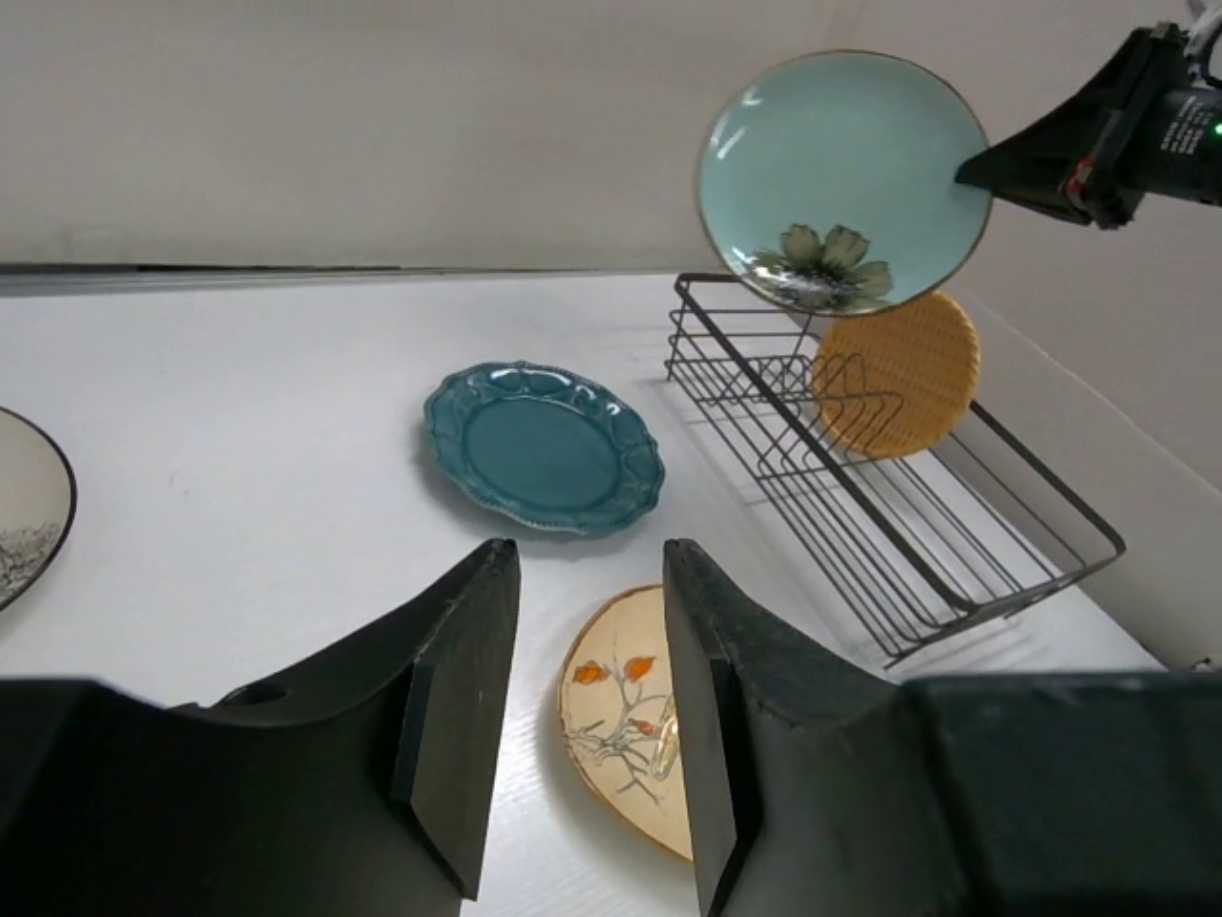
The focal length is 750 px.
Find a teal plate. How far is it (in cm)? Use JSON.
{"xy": [537, 440], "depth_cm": 63.9}
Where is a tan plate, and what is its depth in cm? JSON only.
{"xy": [909, 354], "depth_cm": 72.8}
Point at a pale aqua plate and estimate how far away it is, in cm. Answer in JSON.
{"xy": [833, 205], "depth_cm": 51.1}
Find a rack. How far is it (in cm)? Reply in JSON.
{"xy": [948, 539], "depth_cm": 74.9}
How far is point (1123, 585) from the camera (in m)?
0.779
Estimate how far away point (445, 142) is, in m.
0.719
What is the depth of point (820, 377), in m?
0.816
